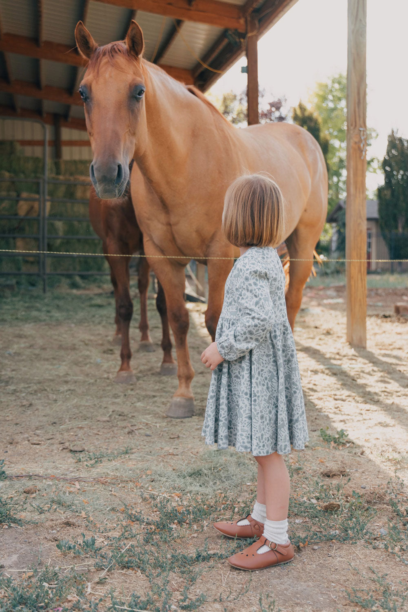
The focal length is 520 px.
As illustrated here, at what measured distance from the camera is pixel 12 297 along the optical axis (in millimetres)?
8969

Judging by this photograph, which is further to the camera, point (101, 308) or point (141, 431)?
point (101, 308)

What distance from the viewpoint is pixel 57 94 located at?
39.3 feet

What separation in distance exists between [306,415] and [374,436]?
527 mm

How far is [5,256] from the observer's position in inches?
425

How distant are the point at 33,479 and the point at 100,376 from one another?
79.9 inches

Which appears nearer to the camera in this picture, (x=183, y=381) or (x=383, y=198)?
(x=183, y=381)

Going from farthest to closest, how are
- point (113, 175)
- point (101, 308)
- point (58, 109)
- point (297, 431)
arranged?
point (58, 109)
point (101, 308)
point (113, 175)
point (297, 431)

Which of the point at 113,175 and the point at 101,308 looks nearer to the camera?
the point at 113,175

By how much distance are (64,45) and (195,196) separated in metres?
7.46

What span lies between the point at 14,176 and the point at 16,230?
4.25ft

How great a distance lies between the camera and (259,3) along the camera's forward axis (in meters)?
6.55

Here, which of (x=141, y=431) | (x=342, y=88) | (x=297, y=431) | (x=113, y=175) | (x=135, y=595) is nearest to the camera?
(x=135, y=595)

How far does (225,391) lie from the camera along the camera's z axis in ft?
5.75

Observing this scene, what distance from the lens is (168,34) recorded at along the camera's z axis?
26.7 feet

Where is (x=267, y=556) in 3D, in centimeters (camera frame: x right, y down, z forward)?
(20, 78, 163)

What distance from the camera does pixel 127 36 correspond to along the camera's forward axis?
2.63m

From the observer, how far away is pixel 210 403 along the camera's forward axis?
5.82ft

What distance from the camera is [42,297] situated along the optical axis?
9148mm

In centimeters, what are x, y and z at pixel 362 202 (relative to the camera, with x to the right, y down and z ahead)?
(159, -104, 523)

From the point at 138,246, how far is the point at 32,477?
2.54m

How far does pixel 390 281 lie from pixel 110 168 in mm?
13328

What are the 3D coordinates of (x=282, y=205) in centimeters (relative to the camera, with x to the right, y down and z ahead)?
(27, -34, 176)
